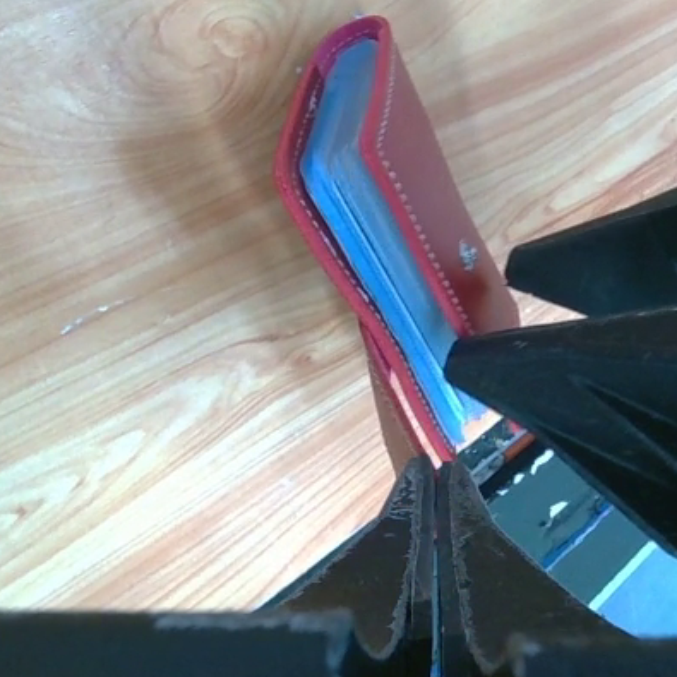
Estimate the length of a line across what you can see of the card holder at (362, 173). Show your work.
Physical size ≈ 10.1 cm
Opposite edges: (313, 55), (470, 417)
Size in the image = √((470 - 313)² + (417 - 55)²) = 395 px
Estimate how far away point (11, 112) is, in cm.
15.9
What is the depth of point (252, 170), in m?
0.200
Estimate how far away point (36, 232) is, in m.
0.169
